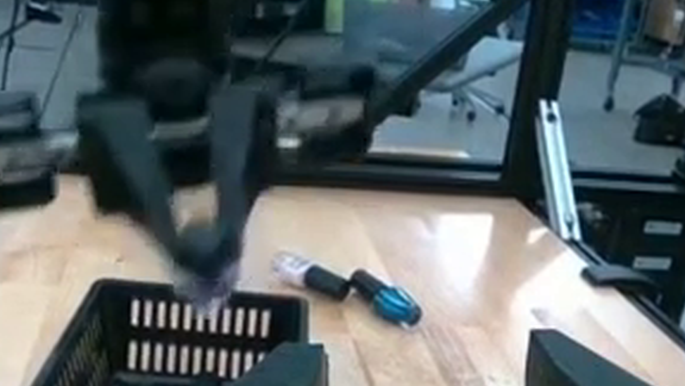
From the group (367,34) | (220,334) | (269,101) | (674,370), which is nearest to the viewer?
(269,101)

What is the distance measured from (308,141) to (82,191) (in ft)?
1.29

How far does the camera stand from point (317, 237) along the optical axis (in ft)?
2.12

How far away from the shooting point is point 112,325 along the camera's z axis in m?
0.42

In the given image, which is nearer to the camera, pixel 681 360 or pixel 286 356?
pixel 286 356

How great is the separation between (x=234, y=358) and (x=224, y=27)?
0.653 ft

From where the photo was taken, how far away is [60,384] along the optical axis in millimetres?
346

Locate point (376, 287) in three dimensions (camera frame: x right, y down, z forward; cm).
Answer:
(2.4, 6.6, 53.6)

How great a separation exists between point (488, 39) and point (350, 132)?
1.620ft

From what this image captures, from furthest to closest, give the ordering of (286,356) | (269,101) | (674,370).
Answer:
(674,370), (269,101), (286,356)

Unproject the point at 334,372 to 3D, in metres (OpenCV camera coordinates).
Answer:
(-0.005, 0.106, 0.452)

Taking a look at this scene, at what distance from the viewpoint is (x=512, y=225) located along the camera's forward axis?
2.426 ft

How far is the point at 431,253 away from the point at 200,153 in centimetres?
35.0

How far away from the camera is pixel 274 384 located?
8.4cm

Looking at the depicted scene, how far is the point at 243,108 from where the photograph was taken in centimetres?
32.5

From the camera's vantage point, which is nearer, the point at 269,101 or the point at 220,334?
the point at 269,101

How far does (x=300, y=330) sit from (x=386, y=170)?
39.2 cm

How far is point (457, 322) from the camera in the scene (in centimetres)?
53.0

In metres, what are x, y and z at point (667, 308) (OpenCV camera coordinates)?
(0.374, 0.133, 0.875)

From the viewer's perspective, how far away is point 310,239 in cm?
64.1

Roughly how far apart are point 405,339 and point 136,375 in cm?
17.2

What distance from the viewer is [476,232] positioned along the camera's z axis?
0.71m
